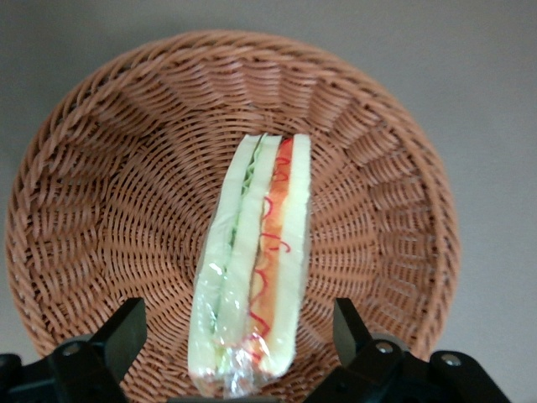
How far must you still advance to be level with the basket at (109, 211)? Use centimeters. 9.4
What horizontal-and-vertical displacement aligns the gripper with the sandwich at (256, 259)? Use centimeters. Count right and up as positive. (+0.5, +2.5)
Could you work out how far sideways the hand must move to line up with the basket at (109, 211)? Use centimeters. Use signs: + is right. -11.2
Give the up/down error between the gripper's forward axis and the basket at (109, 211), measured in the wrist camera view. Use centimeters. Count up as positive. +3.3
